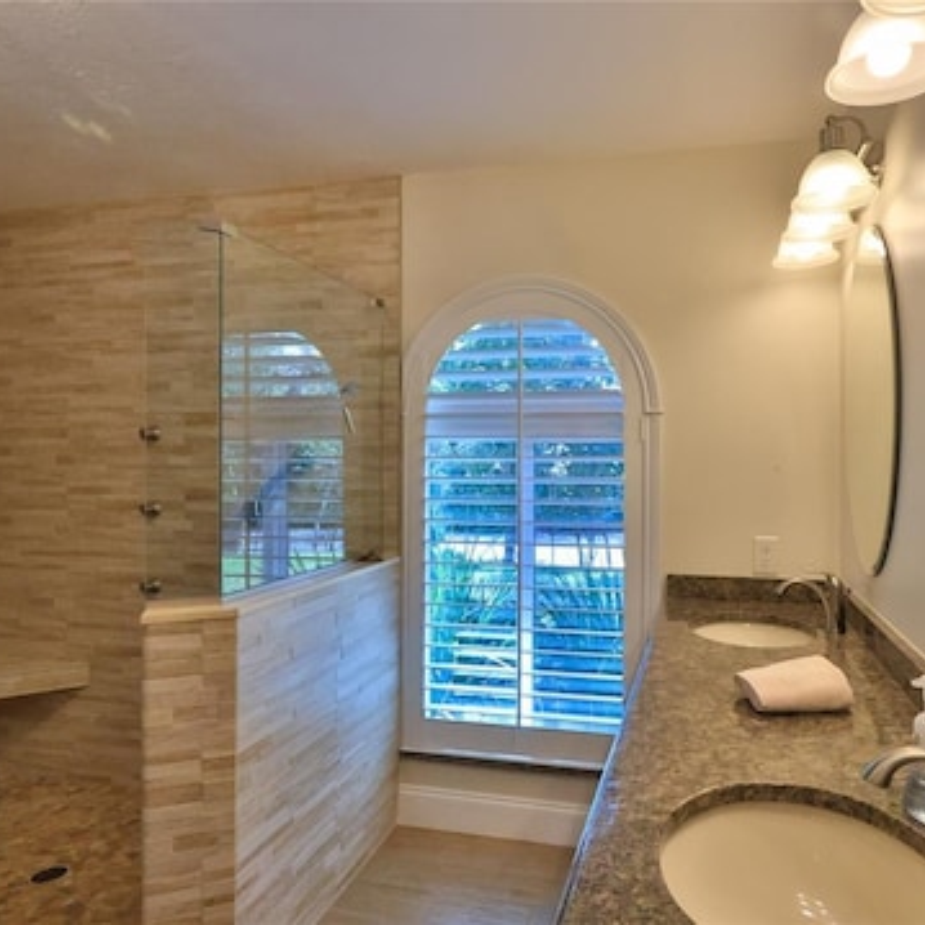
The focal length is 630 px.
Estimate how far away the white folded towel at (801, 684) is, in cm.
128.5
